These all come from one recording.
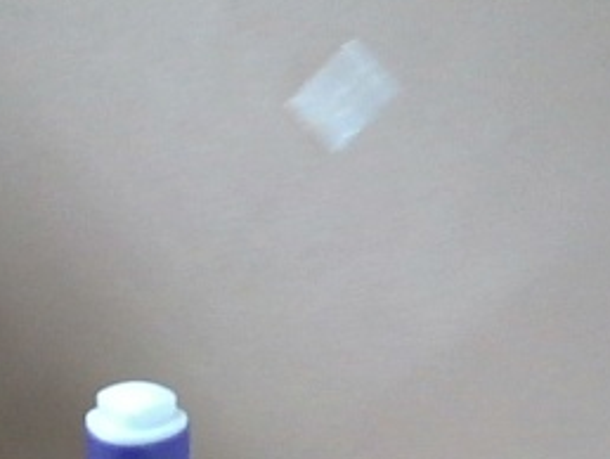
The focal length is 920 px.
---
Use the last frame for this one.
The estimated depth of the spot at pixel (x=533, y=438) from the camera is 33.8 cm.
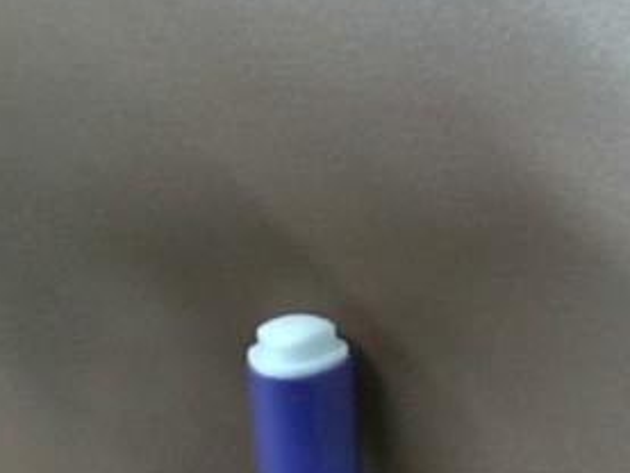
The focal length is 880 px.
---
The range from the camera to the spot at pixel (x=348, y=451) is 13.0 cm.
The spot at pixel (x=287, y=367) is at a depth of 12.5 cm.
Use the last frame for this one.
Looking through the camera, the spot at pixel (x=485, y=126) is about 12.3 cm away.
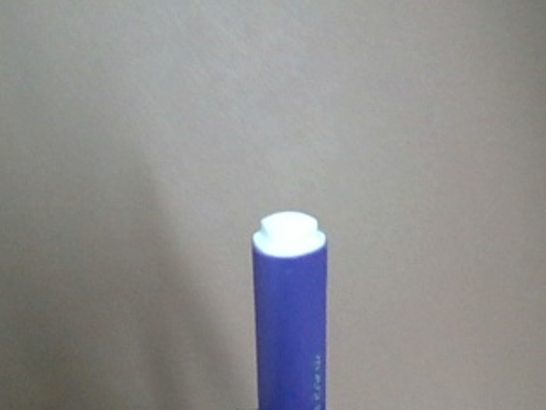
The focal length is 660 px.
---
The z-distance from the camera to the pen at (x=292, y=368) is 13.9 cm.
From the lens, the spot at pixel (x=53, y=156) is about 34.9 cm away.
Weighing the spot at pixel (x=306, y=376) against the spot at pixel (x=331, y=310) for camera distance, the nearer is the spot at pixel (x=306, y=376).
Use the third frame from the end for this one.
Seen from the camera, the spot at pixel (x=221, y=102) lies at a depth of 31.3 cm.
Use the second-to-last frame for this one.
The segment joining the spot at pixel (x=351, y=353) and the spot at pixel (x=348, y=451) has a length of 1.5 cm.
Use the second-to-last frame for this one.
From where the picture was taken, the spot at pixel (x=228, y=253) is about 13.3 cm away.
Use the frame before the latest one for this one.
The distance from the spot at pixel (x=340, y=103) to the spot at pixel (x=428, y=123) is 1.3 cm.
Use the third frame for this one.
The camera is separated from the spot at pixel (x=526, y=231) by 38.5 cm.
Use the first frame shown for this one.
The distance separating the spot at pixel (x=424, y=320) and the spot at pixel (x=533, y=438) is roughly 6.1 cm.
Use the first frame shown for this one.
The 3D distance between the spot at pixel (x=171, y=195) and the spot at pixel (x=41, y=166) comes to 4.4 cm.
